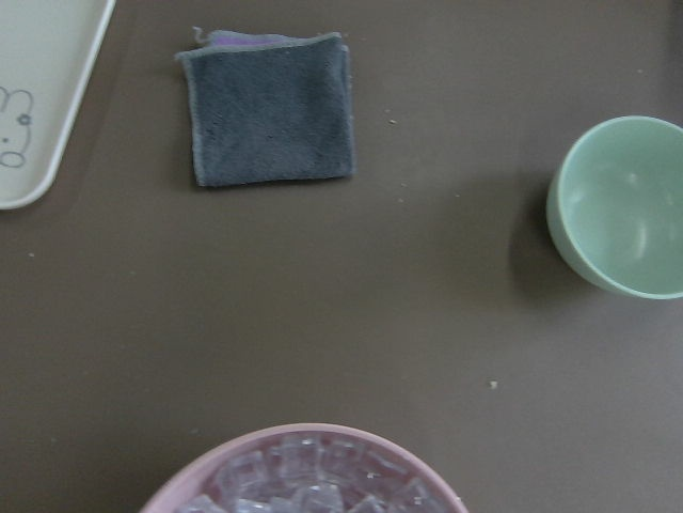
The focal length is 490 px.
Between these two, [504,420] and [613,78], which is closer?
[504,420]

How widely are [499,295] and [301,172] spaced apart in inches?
7.10

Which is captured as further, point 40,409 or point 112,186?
point 112,186

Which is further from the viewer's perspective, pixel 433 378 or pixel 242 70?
pixel 242 70

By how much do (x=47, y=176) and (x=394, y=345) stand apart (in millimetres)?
285

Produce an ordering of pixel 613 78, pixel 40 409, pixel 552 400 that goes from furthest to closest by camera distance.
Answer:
1. pixel 613 78
2. pixel 552 400
3. pixel 40 409

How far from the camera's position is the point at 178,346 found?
1.167ft

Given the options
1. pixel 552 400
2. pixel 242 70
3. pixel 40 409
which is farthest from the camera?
pixel 242 70

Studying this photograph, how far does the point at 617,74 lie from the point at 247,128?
32.5 centimetres

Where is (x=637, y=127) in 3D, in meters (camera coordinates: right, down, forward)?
(0.216, -0.093, 0.361)

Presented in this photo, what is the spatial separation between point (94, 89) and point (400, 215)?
0.865 ft

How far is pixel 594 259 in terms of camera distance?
15.14 inches

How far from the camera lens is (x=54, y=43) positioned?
39.8 cm

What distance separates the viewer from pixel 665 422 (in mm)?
370

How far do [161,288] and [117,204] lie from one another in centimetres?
7.3

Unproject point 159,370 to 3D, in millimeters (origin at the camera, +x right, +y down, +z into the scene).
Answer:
(-130, 82, 351)

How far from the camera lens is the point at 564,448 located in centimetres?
36.0

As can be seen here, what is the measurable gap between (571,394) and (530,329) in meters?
0.055

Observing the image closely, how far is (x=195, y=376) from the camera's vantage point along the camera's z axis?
1.155ft

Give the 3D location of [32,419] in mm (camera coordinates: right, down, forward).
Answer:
(-213, 113, 338)

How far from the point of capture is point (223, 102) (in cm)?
39.0

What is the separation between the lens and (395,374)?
1.192 feet

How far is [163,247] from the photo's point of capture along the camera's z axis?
370 mm
